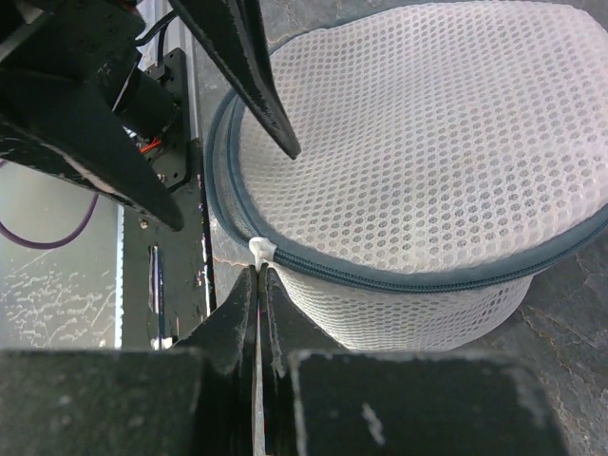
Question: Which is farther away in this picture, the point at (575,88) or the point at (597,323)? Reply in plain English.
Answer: The point at (597,323).

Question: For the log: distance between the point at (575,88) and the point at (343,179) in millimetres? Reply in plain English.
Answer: Roughly 87 millimetres.

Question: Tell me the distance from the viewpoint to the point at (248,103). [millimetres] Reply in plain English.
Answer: Looks like 145 millimetres.

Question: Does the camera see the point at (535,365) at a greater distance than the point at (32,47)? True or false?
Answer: true

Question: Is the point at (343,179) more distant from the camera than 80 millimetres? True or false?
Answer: true

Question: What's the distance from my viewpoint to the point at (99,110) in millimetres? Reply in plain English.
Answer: That's 165 millimetres.

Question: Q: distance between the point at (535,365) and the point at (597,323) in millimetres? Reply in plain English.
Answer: Looks like 39 millimetres.

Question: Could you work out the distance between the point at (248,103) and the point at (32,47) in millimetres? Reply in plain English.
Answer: Straight line: 75 millimetres.

